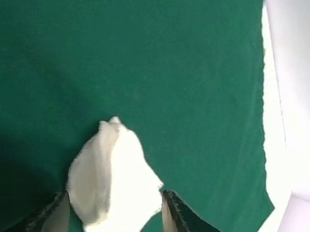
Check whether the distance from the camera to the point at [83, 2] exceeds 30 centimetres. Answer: no
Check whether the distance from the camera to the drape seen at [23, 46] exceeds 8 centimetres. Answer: yes
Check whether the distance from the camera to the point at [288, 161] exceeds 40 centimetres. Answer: yes
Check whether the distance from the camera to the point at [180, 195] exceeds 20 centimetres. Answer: yes
